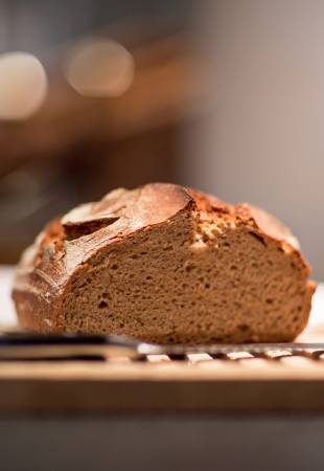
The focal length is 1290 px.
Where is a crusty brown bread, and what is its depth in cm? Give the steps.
Pixel: (165, 271)
Endpoints: (19, 267), (307, 275)
Size in pixels = sqrt((307 - 19)**2 + (275 - 267)**2) = 288 px
Physical size ~ 17.0 cm
Distance from the camera = focal length * physical size / size in pixels = 1290 * 17.0 / 288 = 76.1 cm
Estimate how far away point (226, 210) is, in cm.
78.1
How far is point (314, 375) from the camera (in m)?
0.591
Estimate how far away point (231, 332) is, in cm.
77.6
